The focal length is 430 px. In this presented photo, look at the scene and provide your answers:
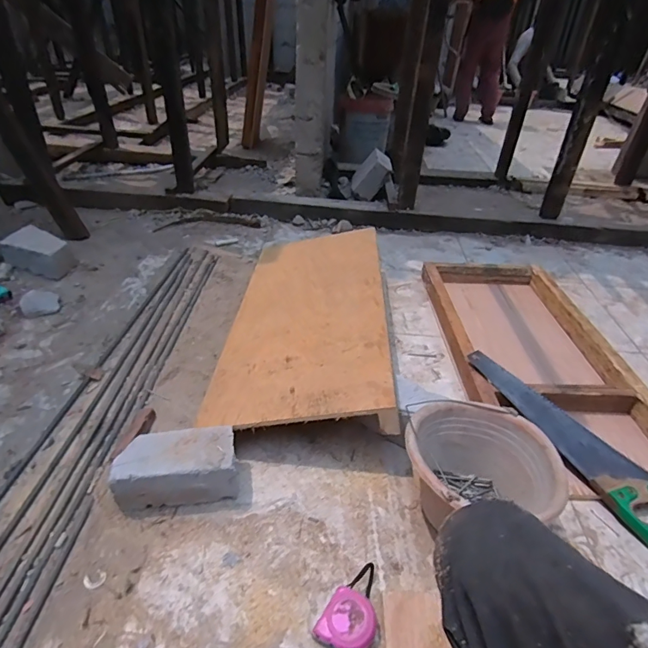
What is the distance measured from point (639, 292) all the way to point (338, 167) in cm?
152.5

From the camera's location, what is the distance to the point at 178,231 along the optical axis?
5.869 ft

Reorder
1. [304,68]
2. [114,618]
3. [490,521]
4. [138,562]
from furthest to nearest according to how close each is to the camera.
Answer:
[304,68] > [138,562] > [114,618] > [490,521]

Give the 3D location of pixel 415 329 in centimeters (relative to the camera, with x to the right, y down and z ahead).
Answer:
(27.4, 1.7, 129.0)

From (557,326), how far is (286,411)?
2.989 feet

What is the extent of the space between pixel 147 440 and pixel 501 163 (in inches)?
95.59

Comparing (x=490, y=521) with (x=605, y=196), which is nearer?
(x=490, y=521)

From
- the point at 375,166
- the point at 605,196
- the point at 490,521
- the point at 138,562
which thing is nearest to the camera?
the point at 490,521

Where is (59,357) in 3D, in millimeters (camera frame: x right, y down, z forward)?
(-692, 88, 1133)

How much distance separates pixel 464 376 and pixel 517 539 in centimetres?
70.7

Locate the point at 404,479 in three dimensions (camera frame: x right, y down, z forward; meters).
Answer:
(0.161, 0.312, 0.869)

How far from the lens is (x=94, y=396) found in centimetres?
102.3

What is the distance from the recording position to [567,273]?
1641 mm

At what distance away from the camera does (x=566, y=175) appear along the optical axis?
5.925 ft

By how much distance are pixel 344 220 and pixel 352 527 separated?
54.55 inches

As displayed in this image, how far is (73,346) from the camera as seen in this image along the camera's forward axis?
1.170 m

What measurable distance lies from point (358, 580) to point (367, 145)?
2.355 m

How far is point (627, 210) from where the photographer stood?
232.8 centimetres

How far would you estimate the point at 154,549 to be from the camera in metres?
0.740

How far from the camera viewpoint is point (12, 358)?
1.114 m

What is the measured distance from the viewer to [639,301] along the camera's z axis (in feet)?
4.887

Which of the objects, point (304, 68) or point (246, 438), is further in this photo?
point (304, 68)

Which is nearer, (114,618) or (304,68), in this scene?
(114,618)
